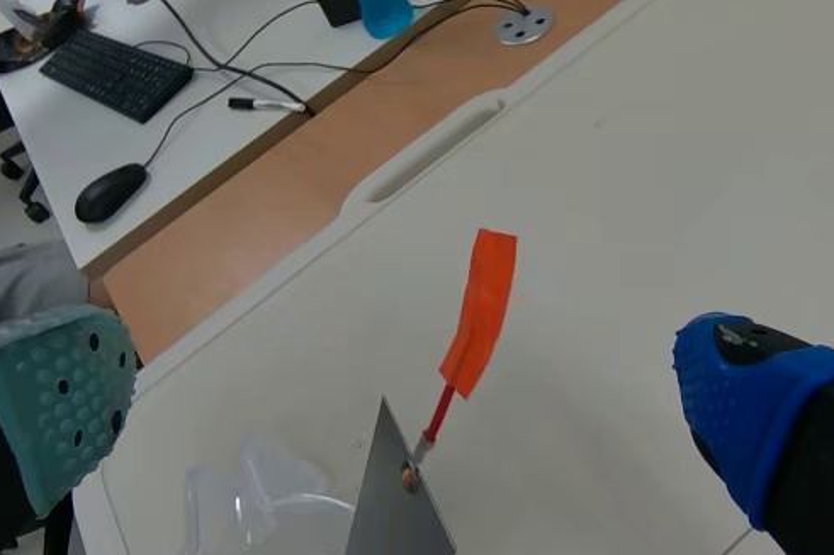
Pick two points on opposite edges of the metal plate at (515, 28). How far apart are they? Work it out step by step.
Physical size ≈ 7.2 cm
Edges: (495, 33), (553, 19)
Apparent size = √((553 − 495)² + (33 − 19)²) = 60 px
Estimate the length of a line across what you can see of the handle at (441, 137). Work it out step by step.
Physical size ≈ 12.3 cm
Edges: (346, 213), (499, 93)
Apparent size = √((499 − 346)² + (213 − 93)²) = 194 px
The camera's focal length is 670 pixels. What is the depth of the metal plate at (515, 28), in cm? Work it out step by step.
Depth = focal length × physical size / apparent size = 670 × 7.2 / 60 = 80.4 cm
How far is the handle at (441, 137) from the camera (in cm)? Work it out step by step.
Depth = focal length × physical size / apparent size = 670 × 12.3 / 194 = 42.5 cm
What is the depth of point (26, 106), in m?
1.117
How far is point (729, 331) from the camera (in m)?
0.101
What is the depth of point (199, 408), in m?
0.345
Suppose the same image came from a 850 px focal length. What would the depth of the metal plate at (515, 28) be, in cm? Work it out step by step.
Depth = focal length × physical size / apparent size = 850 × 7.2 / 60 = 102.0 cm
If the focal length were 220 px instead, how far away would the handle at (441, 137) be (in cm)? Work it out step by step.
Depth = focal length × physical size / apparent size = 220 × 12.3 / 194 = 13.9 cm
